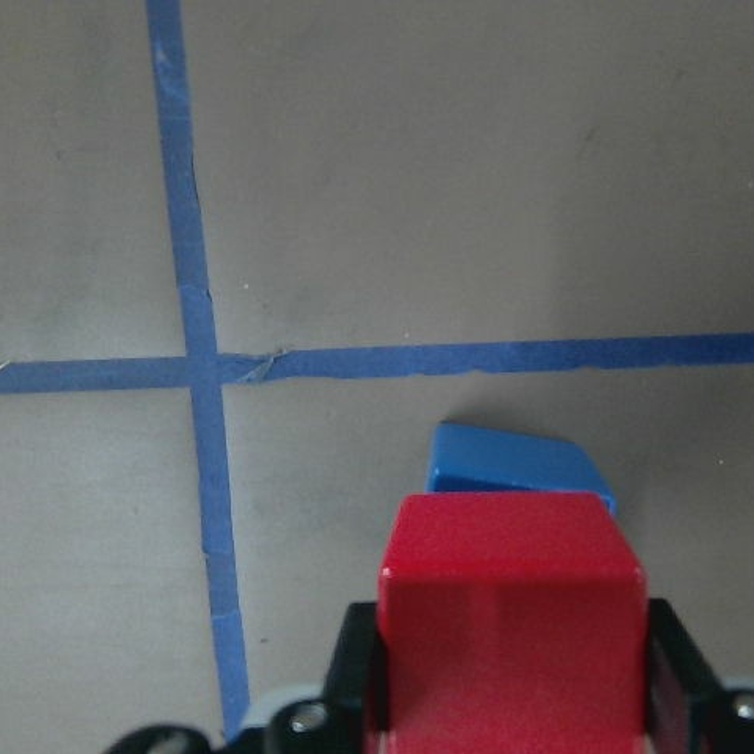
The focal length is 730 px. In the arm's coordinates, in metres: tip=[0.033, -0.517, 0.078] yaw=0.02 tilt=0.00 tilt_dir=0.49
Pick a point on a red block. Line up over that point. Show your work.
Red block: pixel (514, 600)
Where the gripper would land: (506, 640)
Gap right in the image: about 0.000 m
Gap up in the image: about 0.018 m
Image right, in the arm's axes = (cos(yaw), sin(yaw)) = (cos(0.02), sin(0.02)) = (1.000, 0.020)
Image up, in the arm's axes = (-sin(yaw), cos(yaw)) = (-0.020, 1.000)
Move = gap right * image right + gap up * image up = 0.000 * (1.000, 0.020) + 0.018 * (-0.020, 1.000) = (0.000, 0.018) m
Target = tip + move = (0.033, -0.517) + (0.000, 0.018) = (0.033, -0.499) m
Distance to move = sqrt(0.000^2 + 0.018^2) = 0.018 m
Already lined up (within 0.02 m)? 0.018 < 0.02, so yes
